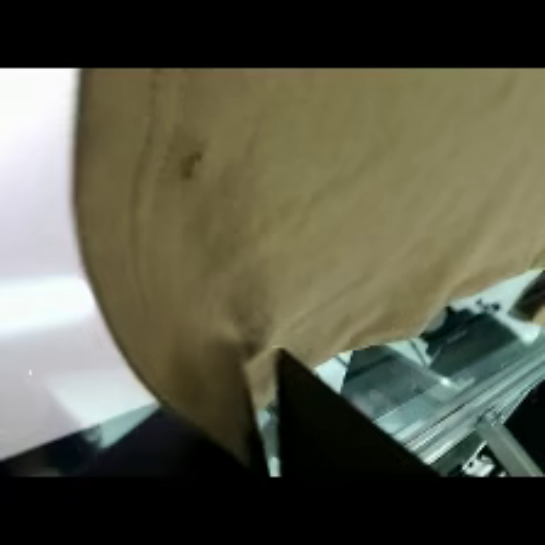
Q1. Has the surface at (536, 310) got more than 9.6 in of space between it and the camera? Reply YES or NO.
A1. YES

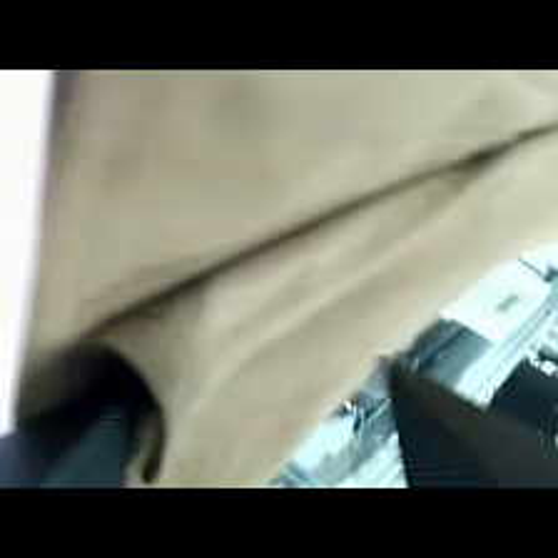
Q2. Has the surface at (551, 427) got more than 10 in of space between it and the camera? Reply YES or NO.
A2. YES

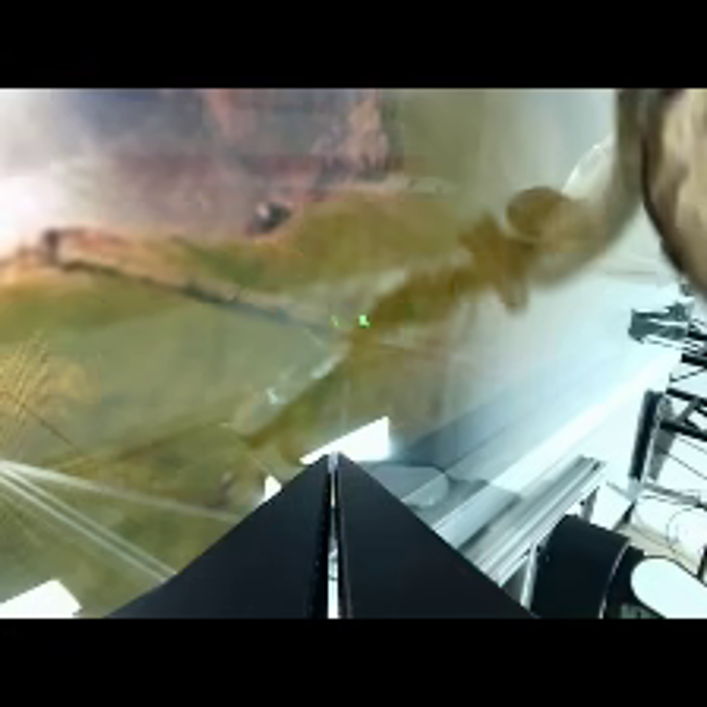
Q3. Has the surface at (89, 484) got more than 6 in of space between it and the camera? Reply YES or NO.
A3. YES

